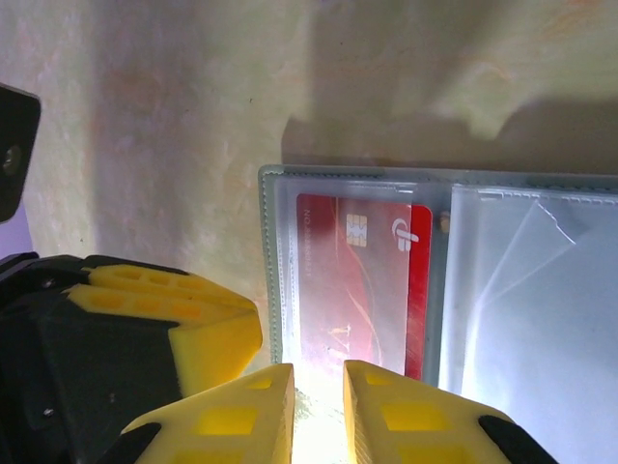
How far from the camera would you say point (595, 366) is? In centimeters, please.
Approximately 9.2 cm.
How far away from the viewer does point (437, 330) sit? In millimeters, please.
I'd estimate 119 mm.
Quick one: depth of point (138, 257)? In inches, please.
The depth is 10.7 in.
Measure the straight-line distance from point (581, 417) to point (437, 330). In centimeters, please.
They're about 4.1 cm apart.
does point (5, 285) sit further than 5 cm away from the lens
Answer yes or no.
yes
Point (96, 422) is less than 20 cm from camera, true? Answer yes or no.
yes
